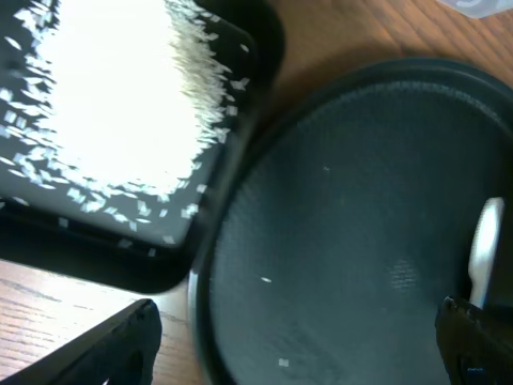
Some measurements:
(1) Is the black tray @ [15, 234] to your left, gripper-wise?
Solution: yes
(2) What is the depth value of the black tray @ [15, 234]?
Solution: approximately 8.1 inches
